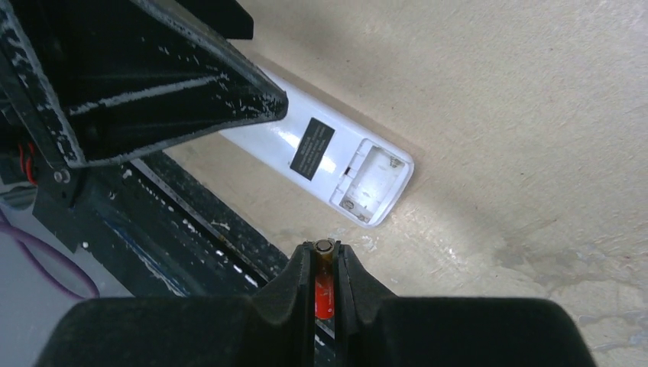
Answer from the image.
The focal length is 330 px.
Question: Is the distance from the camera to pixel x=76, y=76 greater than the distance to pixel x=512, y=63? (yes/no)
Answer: No.

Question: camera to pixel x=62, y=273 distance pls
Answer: Depth: 13.9 in.

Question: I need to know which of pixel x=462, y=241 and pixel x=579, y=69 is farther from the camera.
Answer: It's pixel x=462, y=241.

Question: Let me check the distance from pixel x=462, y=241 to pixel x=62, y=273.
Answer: About 15.9 in.

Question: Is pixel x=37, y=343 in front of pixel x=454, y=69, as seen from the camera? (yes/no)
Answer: No.

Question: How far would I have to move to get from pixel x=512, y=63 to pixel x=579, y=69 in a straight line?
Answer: Somewhere around 1.2 in.

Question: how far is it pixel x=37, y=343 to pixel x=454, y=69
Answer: roughly 21.8 in

